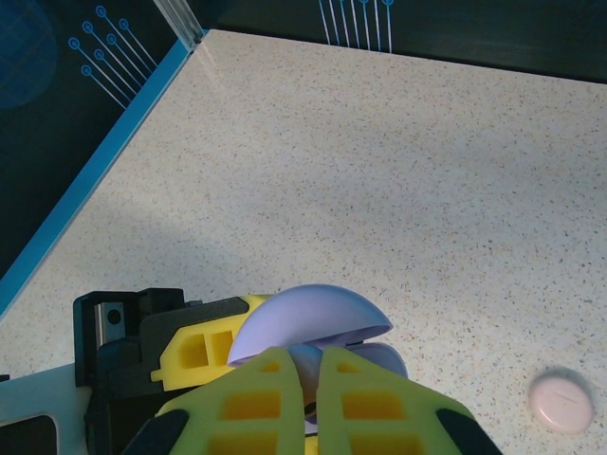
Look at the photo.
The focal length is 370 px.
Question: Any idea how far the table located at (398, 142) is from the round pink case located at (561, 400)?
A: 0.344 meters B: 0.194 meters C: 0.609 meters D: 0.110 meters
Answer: A

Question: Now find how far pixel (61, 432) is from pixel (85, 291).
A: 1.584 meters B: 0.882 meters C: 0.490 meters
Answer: C

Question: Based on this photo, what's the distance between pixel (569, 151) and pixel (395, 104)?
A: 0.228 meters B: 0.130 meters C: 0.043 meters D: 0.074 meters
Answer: A

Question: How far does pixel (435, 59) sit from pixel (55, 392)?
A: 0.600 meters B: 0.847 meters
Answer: A

